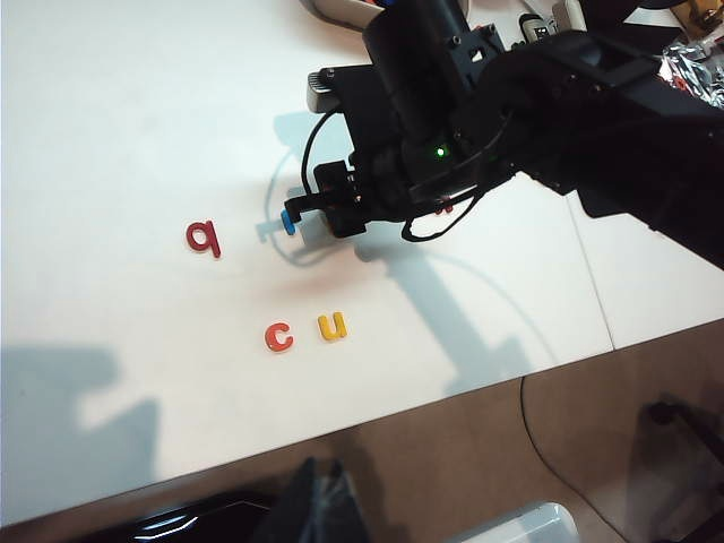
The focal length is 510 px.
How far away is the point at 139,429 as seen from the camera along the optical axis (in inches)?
14.93

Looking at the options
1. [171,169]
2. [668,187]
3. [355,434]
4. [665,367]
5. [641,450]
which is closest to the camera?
[668,187]

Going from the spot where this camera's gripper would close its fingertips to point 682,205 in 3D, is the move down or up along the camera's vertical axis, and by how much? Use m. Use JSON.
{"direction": "up", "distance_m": 0.066}

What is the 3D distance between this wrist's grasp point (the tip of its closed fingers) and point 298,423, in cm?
34.7

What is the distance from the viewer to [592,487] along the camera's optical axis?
1464 mm

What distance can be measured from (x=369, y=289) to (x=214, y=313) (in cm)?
14.3

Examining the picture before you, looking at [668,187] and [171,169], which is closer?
[668,187]

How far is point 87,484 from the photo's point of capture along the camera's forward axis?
357mm

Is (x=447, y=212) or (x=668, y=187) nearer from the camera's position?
(x=668, y=187)

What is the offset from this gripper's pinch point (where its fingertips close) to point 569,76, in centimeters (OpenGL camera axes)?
(9.5, 12.3, -12.9)

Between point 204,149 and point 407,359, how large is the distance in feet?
0.87

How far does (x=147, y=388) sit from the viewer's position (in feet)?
1.27

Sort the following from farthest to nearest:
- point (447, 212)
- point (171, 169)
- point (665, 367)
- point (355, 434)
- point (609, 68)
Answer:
point (665, 367) → point (355, 434) → point (447, 212) → point (171, 169) → point (609, 68)

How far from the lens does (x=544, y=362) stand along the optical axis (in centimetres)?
54.8

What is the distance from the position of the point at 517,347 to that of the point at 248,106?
361mm

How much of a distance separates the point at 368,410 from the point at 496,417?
1.03m

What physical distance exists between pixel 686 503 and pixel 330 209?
5.752 feet

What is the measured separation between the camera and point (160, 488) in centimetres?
101.7

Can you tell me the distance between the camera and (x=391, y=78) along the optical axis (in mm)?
307

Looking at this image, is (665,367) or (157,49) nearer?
(157,49)

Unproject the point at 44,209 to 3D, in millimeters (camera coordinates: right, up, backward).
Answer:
(-247, 48, -390)

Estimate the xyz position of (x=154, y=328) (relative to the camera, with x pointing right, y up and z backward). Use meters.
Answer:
(-0.169, -0.043, -0.401)

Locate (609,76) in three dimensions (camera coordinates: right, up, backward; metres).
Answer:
(0.103, 0.085, -0.224)

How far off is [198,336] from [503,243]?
336 mm

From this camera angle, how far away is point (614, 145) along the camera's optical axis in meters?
0.23

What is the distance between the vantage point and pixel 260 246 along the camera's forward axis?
1.484ft

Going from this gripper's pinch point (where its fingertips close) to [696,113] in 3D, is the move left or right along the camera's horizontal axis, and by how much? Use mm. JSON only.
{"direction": "right", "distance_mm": 147}
